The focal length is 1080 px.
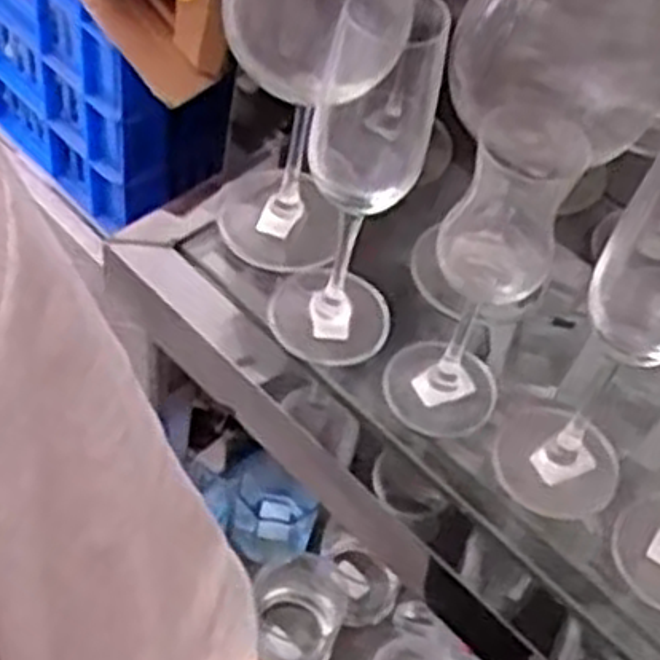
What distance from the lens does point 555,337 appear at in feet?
3.556

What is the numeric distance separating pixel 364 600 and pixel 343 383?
31.8cm

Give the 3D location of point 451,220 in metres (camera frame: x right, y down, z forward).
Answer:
(0.057, -0.051, 0.514)

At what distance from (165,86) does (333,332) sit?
9.60 inches

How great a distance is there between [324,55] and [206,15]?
183 millimetres

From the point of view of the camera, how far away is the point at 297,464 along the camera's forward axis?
0.598 meters

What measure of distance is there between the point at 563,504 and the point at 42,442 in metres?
0.371

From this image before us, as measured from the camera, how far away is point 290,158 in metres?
0.662

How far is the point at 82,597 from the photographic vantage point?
1.002 feet

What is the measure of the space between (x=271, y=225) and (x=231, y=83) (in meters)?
0.154

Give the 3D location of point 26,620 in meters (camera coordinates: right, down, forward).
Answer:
(-0.080, 0.077, 0.279)

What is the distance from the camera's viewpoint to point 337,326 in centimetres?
61.3

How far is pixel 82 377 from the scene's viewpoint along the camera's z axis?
0.280 meters

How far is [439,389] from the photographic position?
0.597m

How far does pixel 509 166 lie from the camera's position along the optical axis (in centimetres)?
54.3

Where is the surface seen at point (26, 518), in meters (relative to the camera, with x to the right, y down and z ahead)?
(-0.075, 0.047, 0.263)

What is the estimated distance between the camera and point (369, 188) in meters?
0.529

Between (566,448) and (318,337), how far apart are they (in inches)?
5.94
